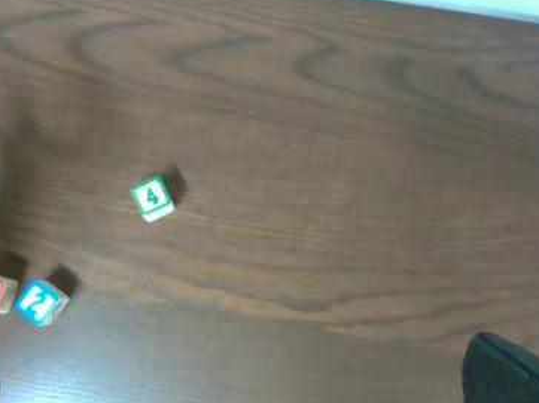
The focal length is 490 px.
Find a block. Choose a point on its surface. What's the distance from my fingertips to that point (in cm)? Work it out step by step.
Where the fingertips would meet: at (219, 372), depth ≈ 9.5 cm
Block: at (40, 302), depth ≈ 42.2 cm
Forward = object depth - fingertip depth = 42.2 - 9.5 = 32.7 cm
Right of the fingertips ≈ -15.7 cm
Down from the fingertips ≈ 5.9 cm
Distance = √(forward² + right² + down²) = √(32.7² + (-15.7)² + 5.9²) = 36.8 cm
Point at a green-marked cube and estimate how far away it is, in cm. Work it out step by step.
Location: (154, 200)
Edges: (143, 181), (160, 216)
Size in pixels = √((160 - 143)² + (216 - 181)²) = 39 px
Actual size ≈ 3.6 cm
Depth = focal length × actual size / size in pixels = 490 × 3.6 / 39 = 45.2 cm
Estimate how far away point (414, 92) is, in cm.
49.4
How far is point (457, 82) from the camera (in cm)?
49.6
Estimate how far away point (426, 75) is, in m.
0.498
